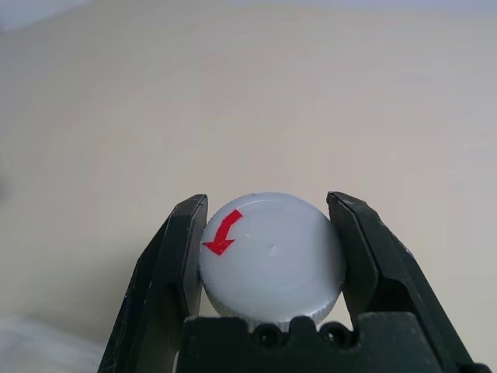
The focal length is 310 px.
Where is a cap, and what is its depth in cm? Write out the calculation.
Position in the image: (279, 272)
Opposite edges: (199, 261), (343, 261)
Size in the image = 343 − 199 = 144 px
True size ≈ 4.8 cm
Distance = focal length × true size / size in the image = 310 × 4.8 / 144 = 10.3 cm
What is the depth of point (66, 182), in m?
0.32
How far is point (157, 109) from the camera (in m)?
0.42
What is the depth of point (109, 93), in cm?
45.9
